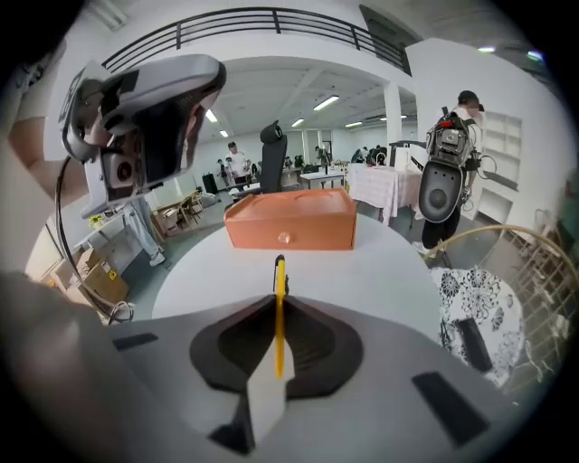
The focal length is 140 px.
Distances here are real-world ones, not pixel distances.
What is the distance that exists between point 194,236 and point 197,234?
2.92 inches

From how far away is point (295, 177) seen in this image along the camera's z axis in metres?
4.201

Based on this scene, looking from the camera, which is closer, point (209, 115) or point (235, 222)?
point (235, 222)

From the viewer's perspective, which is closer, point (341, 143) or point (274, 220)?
point (274, 220)

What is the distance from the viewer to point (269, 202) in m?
0.305

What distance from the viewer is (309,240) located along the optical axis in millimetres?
231

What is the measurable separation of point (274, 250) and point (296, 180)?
170.98 inches

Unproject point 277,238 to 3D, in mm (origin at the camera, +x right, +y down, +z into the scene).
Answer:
(-13, 13, 245)

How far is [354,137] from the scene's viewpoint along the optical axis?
510.4 cm

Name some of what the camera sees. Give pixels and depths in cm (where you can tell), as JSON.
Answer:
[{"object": "knife", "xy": [280, 312]}, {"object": "orange box", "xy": [289, 219], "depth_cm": 21.9}]

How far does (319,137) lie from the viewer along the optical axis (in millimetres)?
5141

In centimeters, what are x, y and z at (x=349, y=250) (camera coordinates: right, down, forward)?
(11.3, 3.3, 22.3)

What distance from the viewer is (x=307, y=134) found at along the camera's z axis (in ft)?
16.645

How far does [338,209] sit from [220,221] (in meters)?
2.838

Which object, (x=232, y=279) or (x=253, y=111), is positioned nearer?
(x=232, y=279)

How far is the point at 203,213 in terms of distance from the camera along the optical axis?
345.0 cm

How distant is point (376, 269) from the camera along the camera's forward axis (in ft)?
0.575

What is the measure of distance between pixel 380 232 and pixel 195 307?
355 mm
